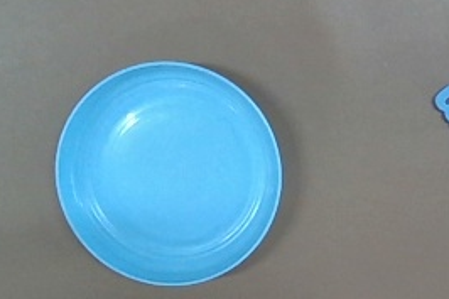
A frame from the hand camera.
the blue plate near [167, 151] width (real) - 197 millimetres
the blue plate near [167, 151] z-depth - 587 millimetres
